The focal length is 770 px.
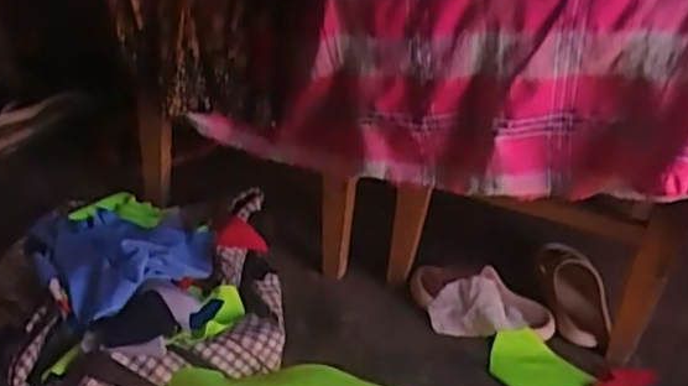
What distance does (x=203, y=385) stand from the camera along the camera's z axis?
0.518 m

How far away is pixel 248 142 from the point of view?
3.703 feet

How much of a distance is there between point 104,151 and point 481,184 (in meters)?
0.810

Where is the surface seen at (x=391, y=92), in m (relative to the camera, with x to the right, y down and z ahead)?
(0.055, -0.120, 0.926)

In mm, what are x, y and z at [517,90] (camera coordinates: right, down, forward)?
(188, -111, 862)

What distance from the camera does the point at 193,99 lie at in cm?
112.5

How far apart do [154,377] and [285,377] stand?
506 millimetres

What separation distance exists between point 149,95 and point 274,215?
32.1cm

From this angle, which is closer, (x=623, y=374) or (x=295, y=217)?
(x=623, y=374)

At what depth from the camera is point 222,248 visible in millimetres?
1136

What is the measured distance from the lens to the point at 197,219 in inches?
47.37

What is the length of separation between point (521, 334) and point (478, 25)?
527 millimetres

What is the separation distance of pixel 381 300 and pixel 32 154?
728mm

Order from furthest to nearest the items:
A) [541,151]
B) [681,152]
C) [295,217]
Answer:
[295,217] > [541,151] > [681,152]

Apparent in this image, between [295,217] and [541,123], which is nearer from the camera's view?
[541,123]

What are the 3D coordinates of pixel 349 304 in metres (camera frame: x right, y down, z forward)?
(0.007, 0.169, 1.162)

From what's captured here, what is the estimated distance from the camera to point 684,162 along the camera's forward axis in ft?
2.646

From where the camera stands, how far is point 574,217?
1.031 m

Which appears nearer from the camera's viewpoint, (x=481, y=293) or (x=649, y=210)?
(x=649, y=210)

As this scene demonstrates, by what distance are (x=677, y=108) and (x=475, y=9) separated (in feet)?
0.733

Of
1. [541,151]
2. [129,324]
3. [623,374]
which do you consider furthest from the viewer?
[623,374]

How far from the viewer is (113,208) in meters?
1.237

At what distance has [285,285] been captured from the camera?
116.4cm
